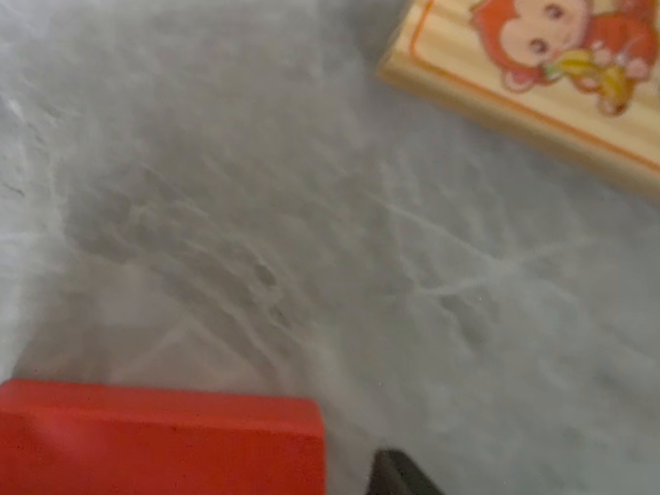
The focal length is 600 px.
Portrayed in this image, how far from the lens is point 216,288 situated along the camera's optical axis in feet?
0.384

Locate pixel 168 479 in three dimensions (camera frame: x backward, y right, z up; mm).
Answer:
(-104, -28, -36)

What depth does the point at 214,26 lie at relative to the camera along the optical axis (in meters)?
0.113

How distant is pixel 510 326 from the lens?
0.405 feet

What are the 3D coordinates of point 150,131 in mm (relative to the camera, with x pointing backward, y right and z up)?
(-113, -35, 21)

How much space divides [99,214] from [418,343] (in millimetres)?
64

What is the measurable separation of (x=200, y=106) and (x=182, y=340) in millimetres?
43

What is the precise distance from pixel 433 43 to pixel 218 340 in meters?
0.063

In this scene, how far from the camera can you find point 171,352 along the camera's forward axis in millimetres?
117

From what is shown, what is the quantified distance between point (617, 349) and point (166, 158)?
0.086 metres

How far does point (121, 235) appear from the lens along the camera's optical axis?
11.4 cm

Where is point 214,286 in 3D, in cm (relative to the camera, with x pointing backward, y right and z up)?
(-11.7, -2.3, -0.7)

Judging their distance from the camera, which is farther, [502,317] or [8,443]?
[502,317]

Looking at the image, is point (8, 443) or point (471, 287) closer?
point (8, 443)

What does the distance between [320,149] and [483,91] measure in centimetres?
2.9

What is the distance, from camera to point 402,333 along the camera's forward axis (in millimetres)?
121

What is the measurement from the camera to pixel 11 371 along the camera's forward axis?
113 mm

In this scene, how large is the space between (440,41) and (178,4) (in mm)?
49

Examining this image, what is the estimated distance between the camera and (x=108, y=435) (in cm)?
10.2

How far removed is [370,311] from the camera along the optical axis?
12.1cm
